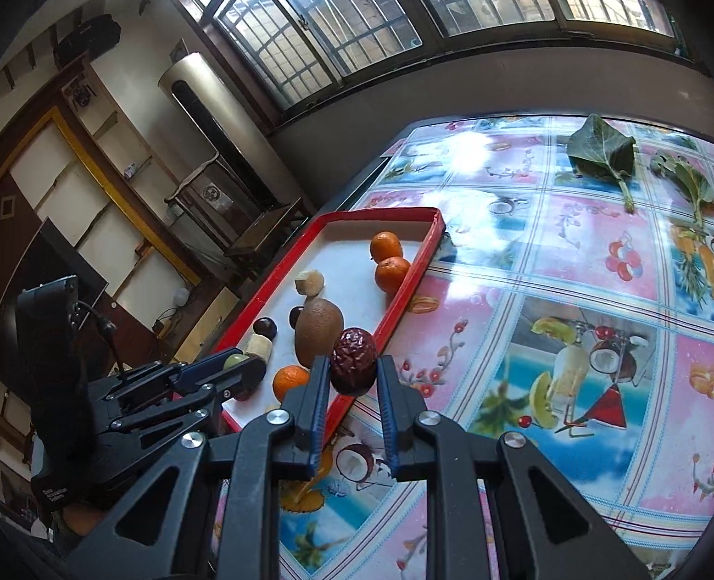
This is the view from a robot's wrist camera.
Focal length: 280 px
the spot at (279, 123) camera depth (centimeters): 170
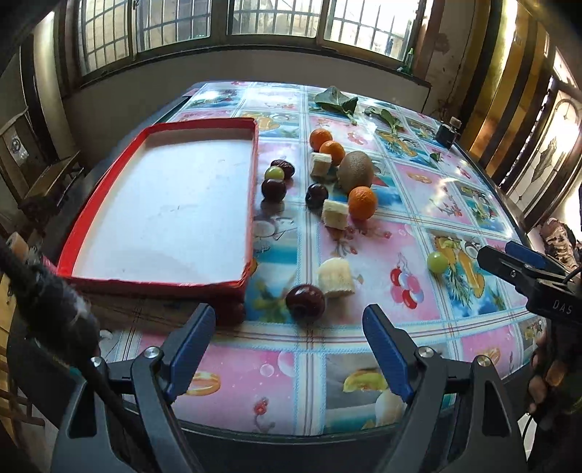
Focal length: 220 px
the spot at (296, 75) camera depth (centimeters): 101
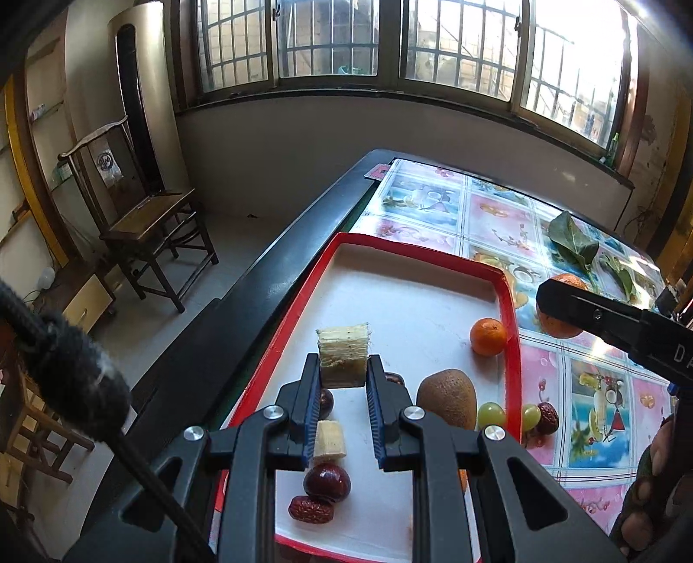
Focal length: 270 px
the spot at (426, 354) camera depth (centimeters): 22
